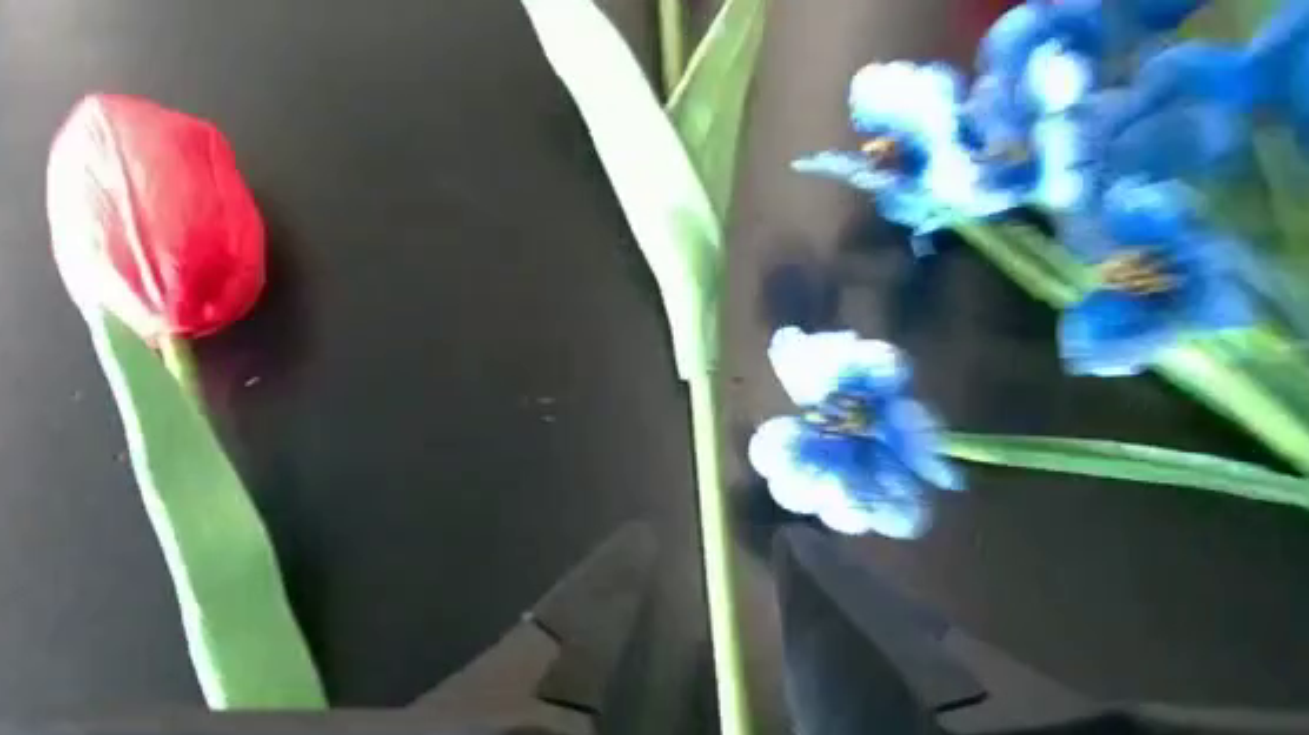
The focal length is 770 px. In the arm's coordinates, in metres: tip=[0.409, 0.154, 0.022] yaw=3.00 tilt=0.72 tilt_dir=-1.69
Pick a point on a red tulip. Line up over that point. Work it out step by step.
Red tulip: pixel (158, 215)
Going straight down, the gripper lands at: (716, 595)
Error right in the image ~ -0.094 m
Error up in the image ~ 0.059 m
Image right, in the arm's axes = (cos(yaw), sin(yaw)) = (cos(3.00), sin(3.00)) = (-0.990, 0.141)
Image up, in the arm's axes = (-sin(yaw), cos(yaw)) = (-0.141, -0.990)
Move = error right * image right + error up * image up = -0.094 * (-0.990, 0.141) + 0.059 * (-0.141, -0.990) = (0.085, -0.072) m
Target = tip + move = (0.409, 0.154) + (0.085, -0.072) = (0.494, 0.082) m
Length of the move = sqrt(0.085**2 + (-0.072)**2) = 0.111 m
Already lined up (within 0.02 m)? 0.111 >= 0.02, so no
